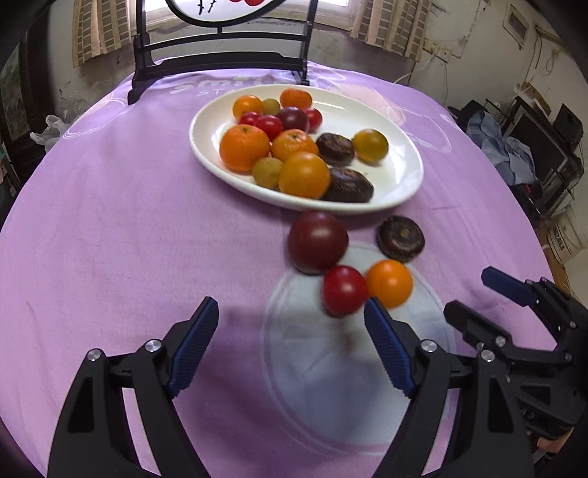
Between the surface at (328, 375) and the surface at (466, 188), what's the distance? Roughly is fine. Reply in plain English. It comes to 0.32 m.
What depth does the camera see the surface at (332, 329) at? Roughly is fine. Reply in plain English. Looks like 0.14 m.
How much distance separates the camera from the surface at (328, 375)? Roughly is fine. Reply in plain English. Close to 0.12 m.
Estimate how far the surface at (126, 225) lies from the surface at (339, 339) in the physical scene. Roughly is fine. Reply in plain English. I'd say 0.19 m.
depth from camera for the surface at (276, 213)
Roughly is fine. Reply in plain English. 0.18 m.
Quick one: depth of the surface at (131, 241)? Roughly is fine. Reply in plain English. Its depth is about 0.15 m.
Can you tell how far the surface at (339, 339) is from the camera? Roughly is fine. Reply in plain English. Approximately 0.14 m.
